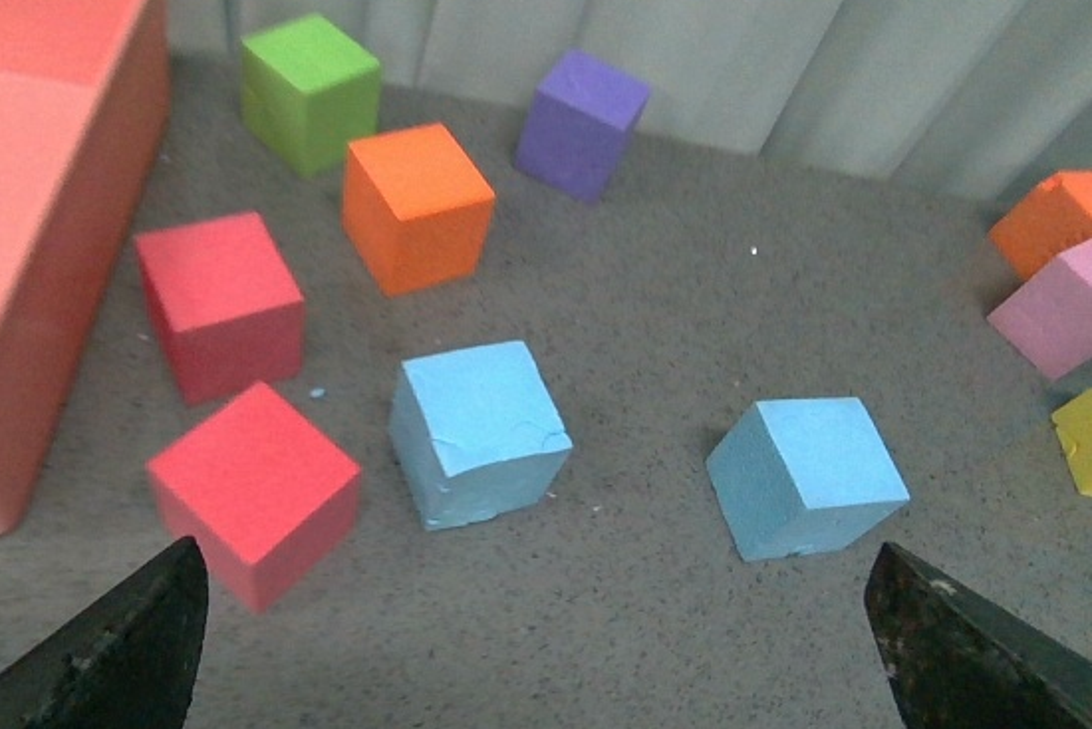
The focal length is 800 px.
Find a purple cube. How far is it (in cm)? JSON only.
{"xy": [586, 106], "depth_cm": 48.9}
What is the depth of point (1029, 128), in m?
0.590
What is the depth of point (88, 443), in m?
0.364
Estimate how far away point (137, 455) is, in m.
0.366
